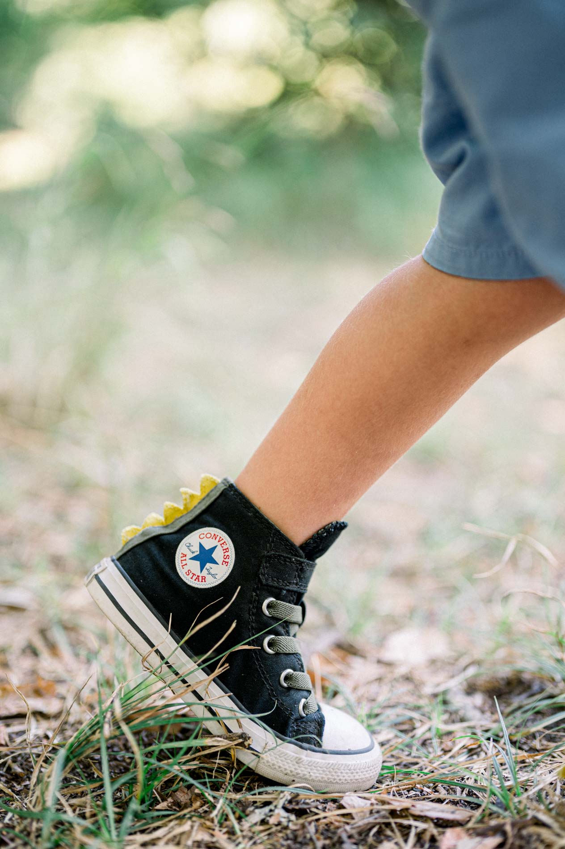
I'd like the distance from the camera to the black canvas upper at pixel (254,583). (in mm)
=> 447 millimetres
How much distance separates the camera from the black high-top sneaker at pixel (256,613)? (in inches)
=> 17.7 inches
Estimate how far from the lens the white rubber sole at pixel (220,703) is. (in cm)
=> 44.4 centimetres
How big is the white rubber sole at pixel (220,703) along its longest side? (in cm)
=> 17.2 centimetres
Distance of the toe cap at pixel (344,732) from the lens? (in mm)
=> 451 millimetres
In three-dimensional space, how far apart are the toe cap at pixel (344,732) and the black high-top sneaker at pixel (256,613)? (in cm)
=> 7.8 centimetres
